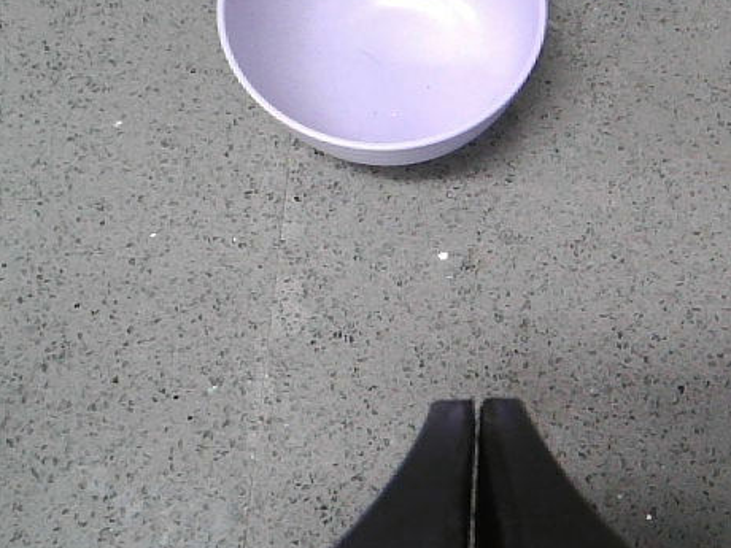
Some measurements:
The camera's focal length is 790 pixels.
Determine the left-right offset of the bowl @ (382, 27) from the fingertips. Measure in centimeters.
4.2 cm to the left
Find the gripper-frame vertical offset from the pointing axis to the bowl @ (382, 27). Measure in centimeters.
4.0 cm up
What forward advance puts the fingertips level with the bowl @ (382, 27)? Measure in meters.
~0.287 m
